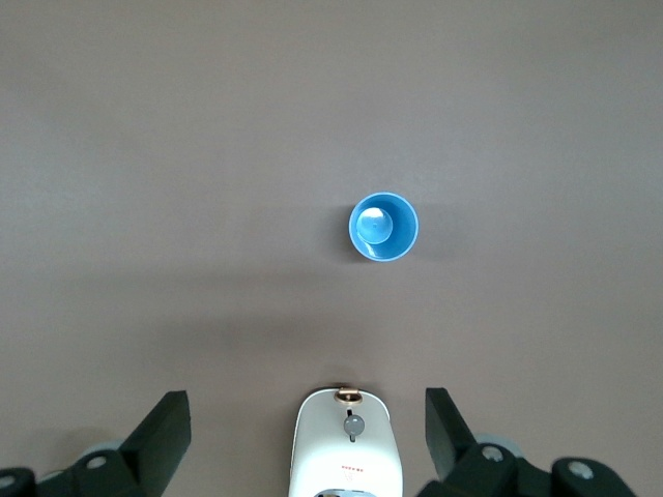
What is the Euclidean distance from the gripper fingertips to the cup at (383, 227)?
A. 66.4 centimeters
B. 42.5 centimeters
B
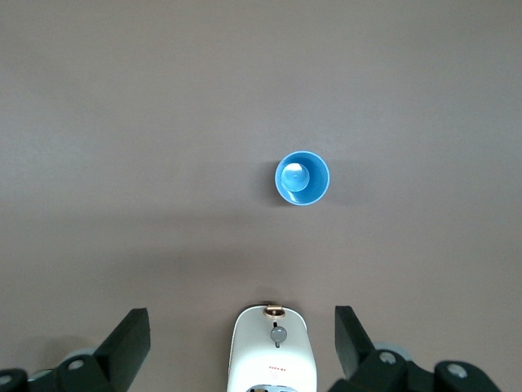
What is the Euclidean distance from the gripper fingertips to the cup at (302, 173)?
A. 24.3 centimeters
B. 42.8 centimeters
B
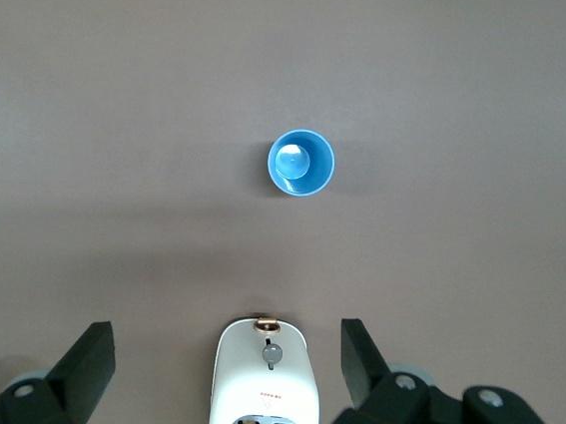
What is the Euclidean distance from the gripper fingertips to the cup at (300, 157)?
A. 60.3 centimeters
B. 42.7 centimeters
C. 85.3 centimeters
B
